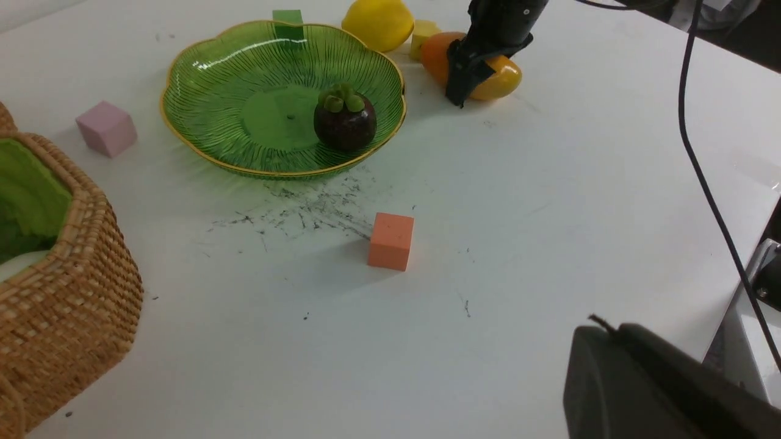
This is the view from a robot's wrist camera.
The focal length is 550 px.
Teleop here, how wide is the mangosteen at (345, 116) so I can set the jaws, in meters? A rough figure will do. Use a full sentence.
The mangosteen at (345, 116) measures 0.06 m across.
